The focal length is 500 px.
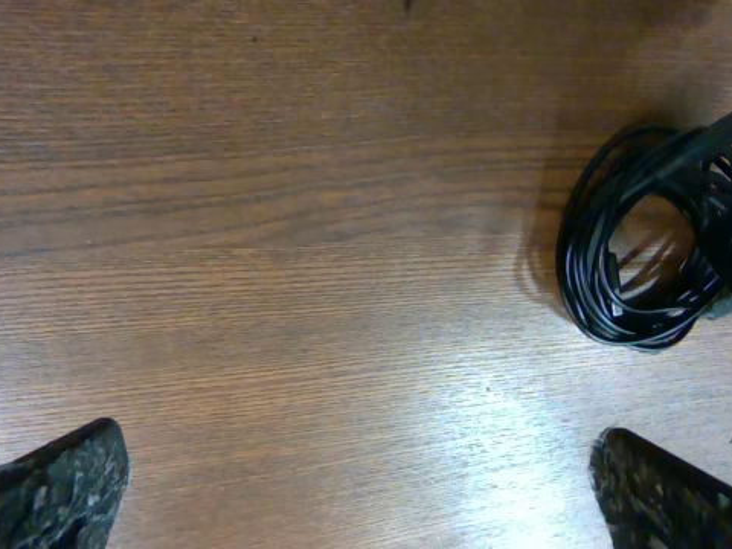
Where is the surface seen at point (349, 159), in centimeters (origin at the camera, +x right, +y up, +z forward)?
(-0.6, 4.5, 19.5)

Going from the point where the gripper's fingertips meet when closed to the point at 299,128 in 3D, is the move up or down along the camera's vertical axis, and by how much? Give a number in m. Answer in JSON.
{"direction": "up", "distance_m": 0.089}

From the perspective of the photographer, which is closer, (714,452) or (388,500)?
(388,500)

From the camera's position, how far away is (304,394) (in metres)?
0.222

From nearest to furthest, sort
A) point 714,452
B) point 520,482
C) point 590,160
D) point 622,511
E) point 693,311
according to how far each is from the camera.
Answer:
point 622,511 → point 590,160 → point 693,311 → point 520,482 → point 714,452

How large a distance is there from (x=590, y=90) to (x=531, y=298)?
0.314 ft

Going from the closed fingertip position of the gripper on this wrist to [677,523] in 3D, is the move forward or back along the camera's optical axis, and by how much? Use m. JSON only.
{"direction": "back", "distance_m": 0.023}

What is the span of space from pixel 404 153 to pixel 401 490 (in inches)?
6.63

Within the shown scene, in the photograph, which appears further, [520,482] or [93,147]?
[520,482]

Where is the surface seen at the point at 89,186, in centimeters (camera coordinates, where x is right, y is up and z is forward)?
(-9.8, 3.1, 17.5)

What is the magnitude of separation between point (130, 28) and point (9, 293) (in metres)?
0.103

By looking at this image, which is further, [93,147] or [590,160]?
[590,160]

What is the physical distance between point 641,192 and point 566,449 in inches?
5.79

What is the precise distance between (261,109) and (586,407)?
225 millimetres

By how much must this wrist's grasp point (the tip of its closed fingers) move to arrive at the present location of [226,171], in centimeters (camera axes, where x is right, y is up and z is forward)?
(-5.2, 7.2, 9.0)

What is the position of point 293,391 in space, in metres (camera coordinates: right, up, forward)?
(-0.032, -0.052, 0.220)

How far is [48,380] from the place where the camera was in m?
0.192

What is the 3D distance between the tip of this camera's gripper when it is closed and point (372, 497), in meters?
0.174

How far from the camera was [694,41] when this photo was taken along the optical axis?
0.216m

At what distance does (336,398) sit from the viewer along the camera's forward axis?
0.743 feet

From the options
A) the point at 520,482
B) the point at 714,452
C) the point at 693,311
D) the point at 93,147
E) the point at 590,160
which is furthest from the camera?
the point at 714,452

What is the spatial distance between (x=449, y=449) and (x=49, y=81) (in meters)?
0.230

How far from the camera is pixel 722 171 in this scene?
0.225 m

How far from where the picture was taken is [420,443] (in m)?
0.247

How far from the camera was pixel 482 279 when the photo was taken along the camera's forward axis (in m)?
0.226

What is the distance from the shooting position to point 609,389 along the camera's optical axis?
0.879ft

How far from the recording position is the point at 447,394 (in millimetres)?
242
